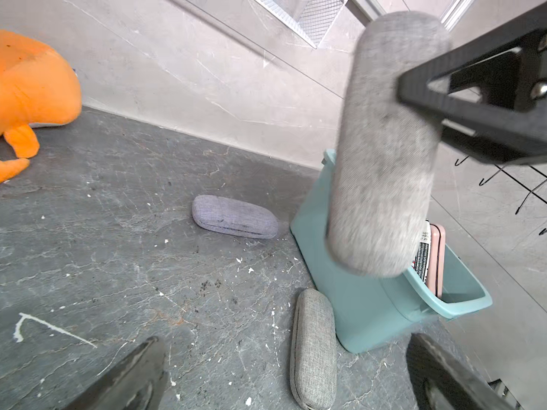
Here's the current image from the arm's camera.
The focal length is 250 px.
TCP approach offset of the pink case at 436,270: 27 cm.
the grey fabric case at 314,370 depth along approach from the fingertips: 13 cm.
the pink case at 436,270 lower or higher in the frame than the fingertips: Higher.
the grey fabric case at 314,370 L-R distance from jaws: Right 3 cm.
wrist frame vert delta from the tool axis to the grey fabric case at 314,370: Down 21 cm.
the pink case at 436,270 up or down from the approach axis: Down.
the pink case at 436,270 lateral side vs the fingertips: Right.
